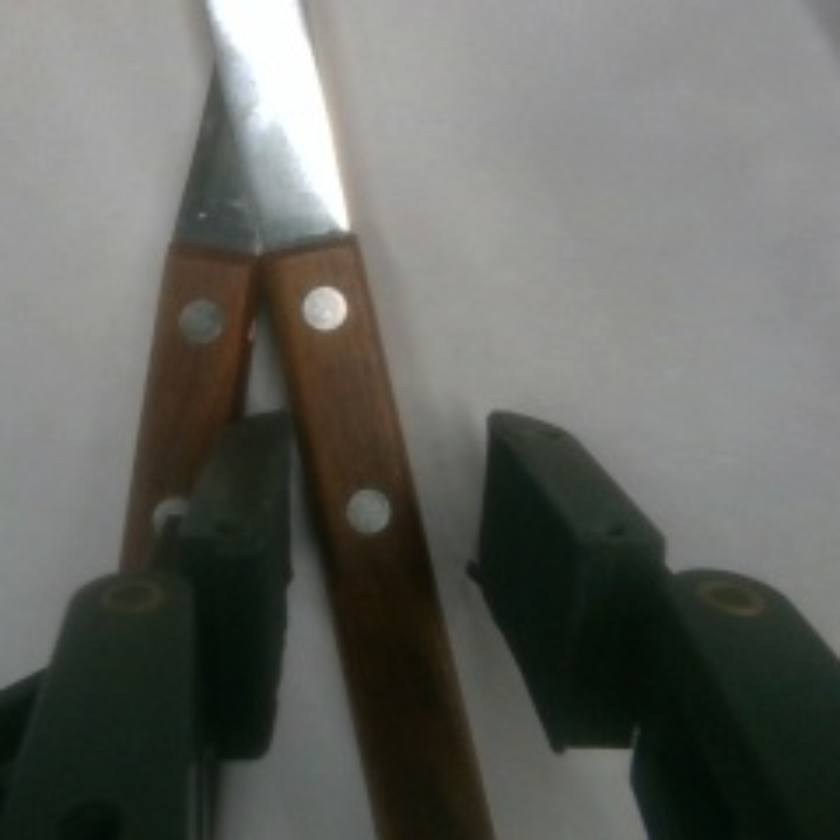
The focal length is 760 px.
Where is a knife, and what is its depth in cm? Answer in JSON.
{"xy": [428, 796], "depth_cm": 10.3}
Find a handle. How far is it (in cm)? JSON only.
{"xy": [204, 302], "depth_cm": 10.5}
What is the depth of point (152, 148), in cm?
11.3
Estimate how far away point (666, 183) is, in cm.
11.5
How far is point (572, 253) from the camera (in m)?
0.12
